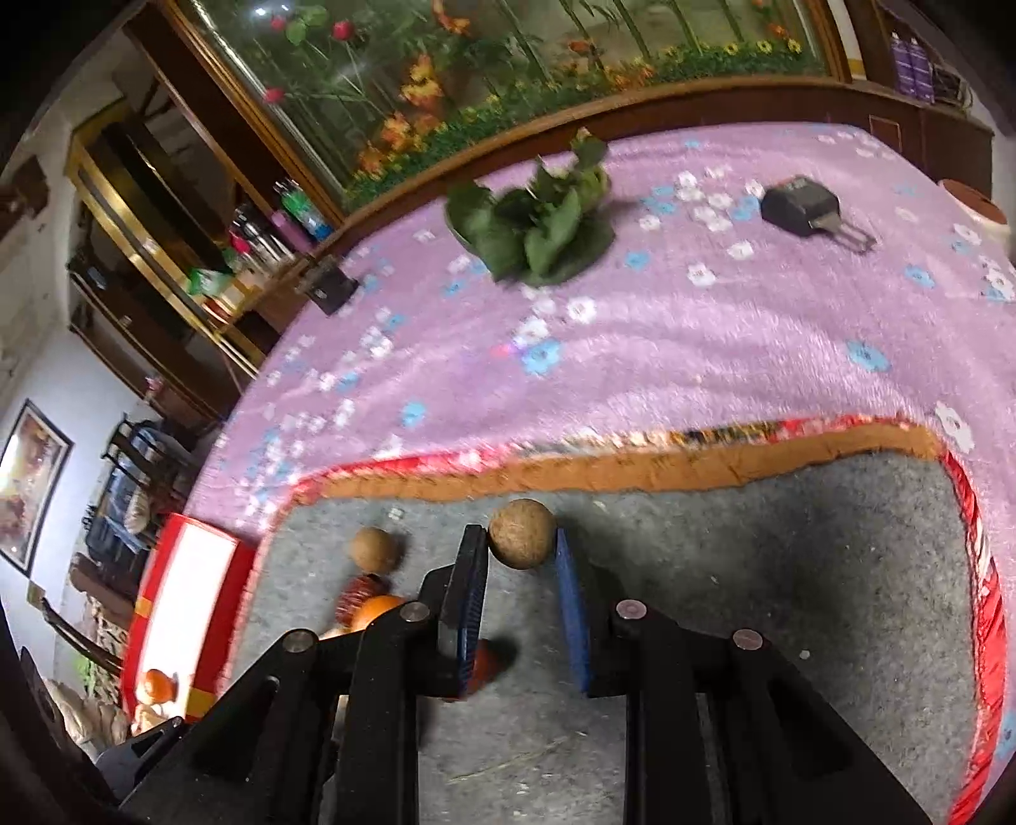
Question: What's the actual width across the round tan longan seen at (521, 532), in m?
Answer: 0.021 meters.

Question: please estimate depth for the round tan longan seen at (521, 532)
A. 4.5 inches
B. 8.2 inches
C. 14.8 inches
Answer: A

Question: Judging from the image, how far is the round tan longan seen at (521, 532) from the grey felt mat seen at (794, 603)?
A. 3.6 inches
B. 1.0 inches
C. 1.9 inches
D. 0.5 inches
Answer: A

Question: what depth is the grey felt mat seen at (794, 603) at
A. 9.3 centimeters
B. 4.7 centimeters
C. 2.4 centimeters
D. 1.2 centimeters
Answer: A

